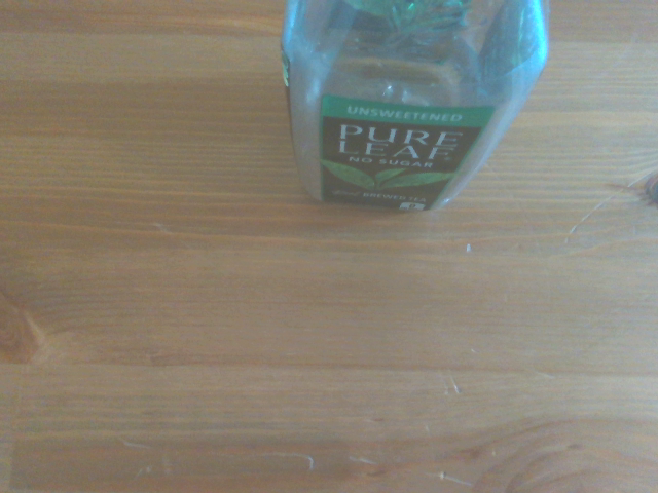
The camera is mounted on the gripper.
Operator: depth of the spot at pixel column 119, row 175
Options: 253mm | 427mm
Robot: 253mm
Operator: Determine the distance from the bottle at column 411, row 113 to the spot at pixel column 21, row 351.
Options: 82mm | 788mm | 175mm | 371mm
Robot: 175mm
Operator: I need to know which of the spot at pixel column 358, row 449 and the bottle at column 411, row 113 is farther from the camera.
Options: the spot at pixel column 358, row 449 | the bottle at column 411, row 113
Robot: the spot at pixel column 358, row 449
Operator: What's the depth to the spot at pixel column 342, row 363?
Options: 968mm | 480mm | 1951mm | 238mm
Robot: 238mm
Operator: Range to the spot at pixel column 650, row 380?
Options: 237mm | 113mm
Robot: 237mm
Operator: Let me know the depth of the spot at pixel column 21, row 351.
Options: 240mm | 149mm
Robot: 240mm
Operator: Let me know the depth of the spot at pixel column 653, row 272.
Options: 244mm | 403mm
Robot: 244mm
